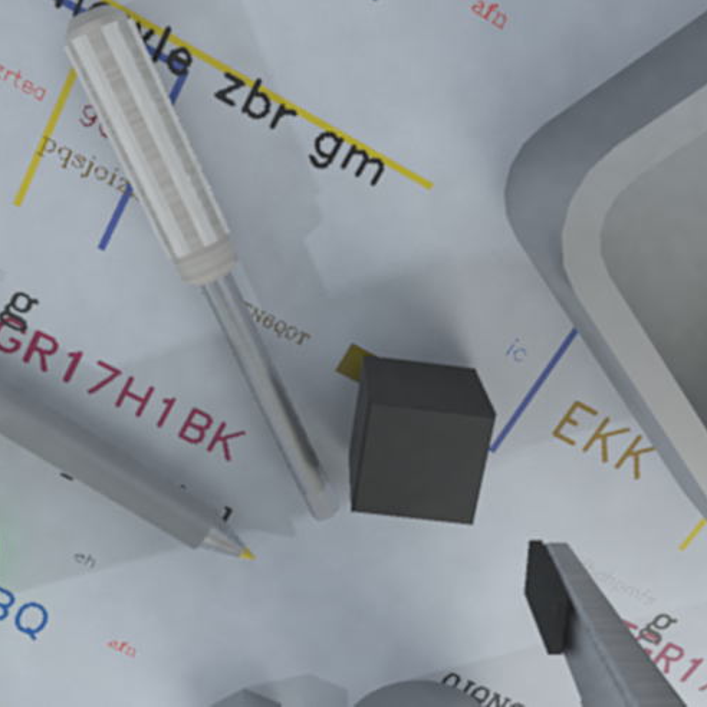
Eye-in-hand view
| gripper line to the screwdriver, vertical (wrist cam) (millimeters) | up 44 |
| gripper line to point (x=539, y=144), vertical (wrist cam) (millimeters) | up 62 |
| TCP lateral offset to the block (millimeters) | right 36 |
| the marker left or right of hand | left |
| claw tip to point (x=315, y=451) distance (millimeters) | 112 |
| the screwdriver depth from viewpoint (millimeters) | 203 |
